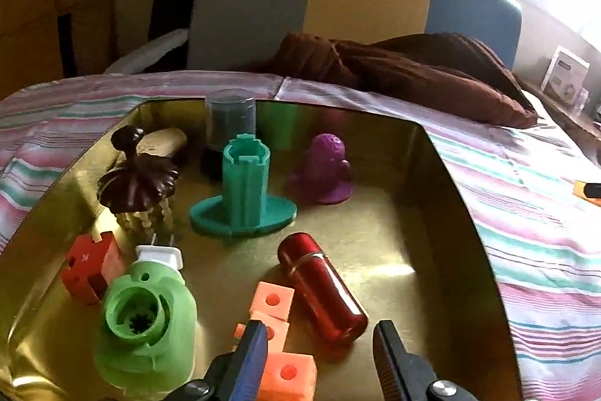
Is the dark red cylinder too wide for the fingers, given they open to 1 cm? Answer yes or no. Yes
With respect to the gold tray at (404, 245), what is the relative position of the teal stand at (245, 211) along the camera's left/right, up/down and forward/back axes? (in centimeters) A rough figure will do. 11 left / 2 up / 3 back
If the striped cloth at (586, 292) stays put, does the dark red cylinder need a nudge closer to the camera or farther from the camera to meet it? farther
